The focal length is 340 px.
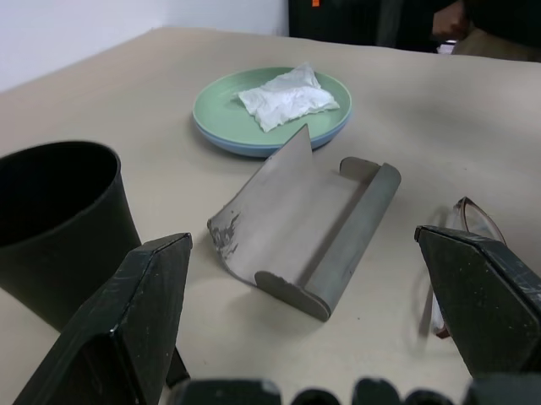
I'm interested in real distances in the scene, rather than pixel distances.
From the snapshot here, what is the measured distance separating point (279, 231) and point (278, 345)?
0.094 meters

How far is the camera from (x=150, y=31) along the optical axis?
79.0 cm

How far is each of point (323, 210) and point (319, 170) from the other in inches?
2.26

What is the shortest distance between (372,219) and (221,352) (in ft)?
0.482

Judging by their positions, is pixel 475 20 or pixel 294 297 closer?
pixel 294 297

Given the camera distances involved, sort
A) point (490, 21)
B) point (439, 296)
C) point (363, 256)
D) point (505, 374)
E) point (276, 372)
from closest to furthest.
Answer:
point (505, 374) → point (439, 296) → point (276, 372) → point (363, 256) → point (490, 21)

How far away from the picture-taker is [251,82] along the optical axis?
489mm

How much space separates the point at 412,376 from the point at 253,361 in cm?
9.9

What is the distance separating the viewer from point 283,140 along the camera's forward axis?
0.392m

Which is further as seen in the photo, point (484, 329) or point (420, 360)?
point (420, 360)

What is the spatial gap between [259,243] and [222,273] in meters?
0.038

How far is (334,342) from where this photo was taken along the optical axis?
22.0 centimetres

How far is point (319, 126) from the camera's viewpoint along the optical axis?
402 mm

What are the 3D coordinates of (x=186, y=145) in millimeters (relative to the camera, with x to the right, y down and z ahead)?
(-102, -71, 407)

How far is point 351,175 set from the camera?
0.330m

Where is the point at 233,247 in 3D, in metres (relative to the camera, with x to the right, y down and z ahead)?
(-0.028, 0.034, 0.257)

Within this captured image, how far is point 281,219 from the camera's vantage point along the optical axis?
0.289 meters

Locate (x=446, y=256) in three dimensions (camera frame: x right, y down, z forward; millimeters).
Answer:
(47, 14, 88)

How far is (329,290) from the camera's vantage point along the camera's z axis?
21.4cm

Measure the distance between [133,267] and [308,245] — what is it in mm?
211

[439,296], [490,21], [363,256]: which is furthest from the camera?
[490,21]

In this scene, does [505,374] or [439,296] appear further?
[439,296]

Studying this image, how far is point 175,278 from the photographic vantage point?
8.8 cm
